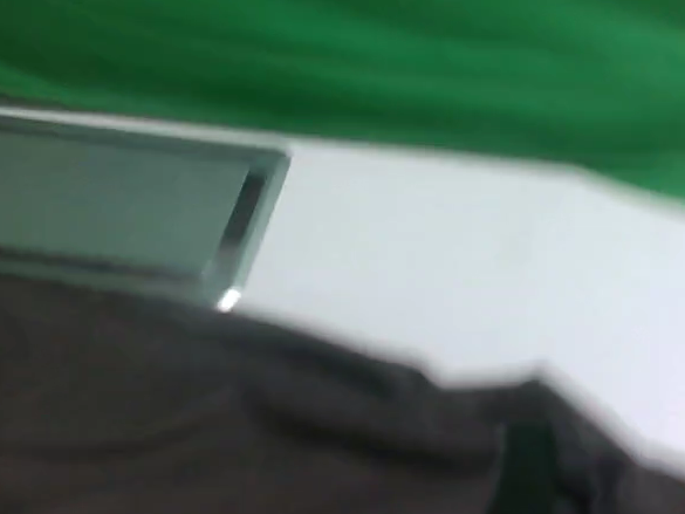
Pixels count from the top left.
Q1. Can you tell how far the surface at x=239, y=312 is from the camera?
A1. It's roughly 55.3 cm from the lens.

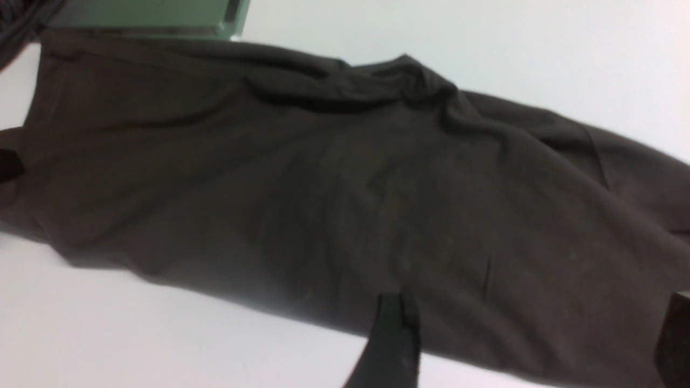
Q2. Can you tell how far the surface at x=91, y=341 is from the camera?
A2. It's roughly 38.8 cm from the lens.

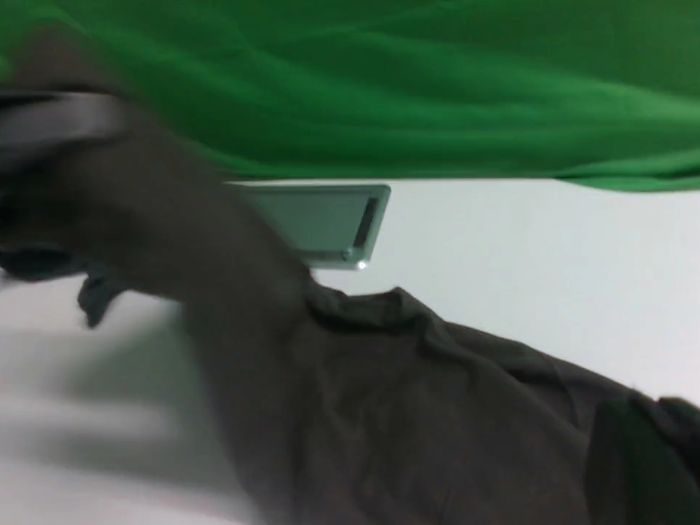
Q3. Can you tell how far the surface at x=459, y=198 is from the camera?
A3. It's roughly 67.0 cm from the lens.

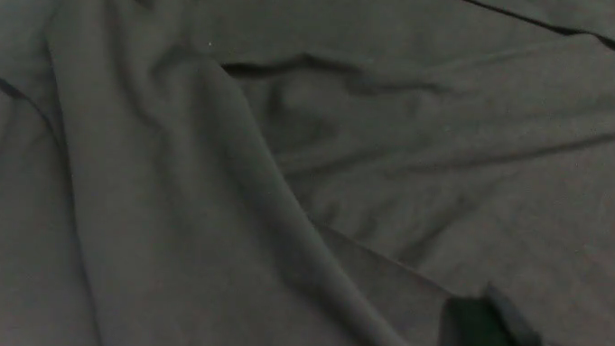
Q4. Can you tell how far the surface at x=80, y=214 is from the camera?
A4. It's roughly 45.9 cm from the lens.

